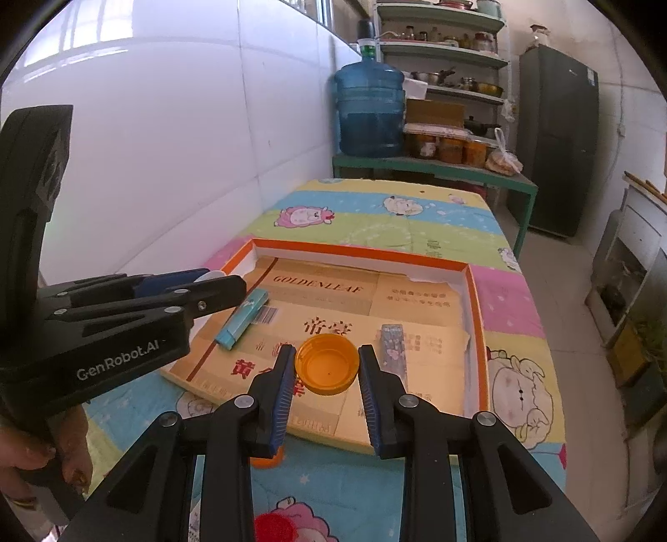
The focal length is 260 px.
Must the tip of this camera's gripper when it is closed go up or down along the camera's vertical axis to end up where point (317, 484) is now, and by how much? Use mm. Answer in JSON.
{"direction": "down", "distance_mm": 106}

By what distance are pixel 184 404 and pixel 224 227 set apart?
1.082 feet

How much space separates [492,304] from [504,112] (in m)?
1.858

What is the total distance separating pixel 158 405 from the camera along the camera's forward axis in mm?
191

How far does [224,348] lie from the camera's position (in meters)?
0.247

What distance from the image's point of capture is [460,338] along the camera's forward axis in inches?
9.10

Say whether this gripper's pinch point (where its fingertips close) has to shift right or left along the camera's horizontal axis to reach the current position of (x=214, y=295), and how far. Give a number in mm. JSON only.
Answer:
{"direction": "left", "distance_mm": 62}

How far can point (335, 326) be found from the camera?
25.9 cm

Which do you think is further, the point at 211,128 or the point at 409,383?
the point at 211,128

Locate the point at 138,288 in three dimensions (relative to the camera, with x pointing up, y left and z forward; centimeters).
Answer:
(-0.2, 11.7, 12.6)

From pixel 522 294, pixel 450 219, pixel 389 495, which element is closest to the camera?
pixel 389 495

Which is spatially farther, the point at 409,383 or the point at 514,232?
the point at 514,232

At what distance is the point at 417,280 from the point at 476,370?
0.146m

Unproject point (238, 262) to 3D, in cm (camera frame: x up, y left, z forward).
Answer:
(3.1, 12.3, 33.6)

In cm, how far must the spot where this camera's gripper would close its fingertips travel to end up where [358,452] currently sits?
9.6

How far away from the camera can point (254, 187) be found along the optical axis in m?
0.499

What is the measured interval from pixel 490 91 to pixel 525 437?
2.057m

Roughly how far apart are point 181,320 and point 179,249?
0.323 meters

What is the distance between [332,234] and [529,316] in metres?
0.325

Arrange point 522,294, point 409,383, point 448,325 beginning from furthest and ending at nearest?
point 522,294 > point 448,325 > point 409,383

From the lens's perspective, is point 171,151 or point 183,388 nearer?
point 183,388

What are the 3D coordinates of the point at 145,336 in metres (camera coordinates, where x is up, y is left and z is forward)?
(-0.017, 0.060, 0.067)

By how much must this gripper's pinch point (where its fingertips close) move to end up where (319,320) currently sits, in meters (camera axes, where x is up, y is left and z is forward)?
(0.000, 0.011, 0.137)

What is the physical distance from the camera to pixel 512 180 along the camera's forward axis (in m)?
0.704

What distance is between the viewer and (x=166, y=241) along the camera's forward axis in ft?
1.043

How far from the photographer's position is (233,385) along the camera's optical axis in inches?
8.38

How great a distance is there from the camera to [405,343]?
0.773 feet
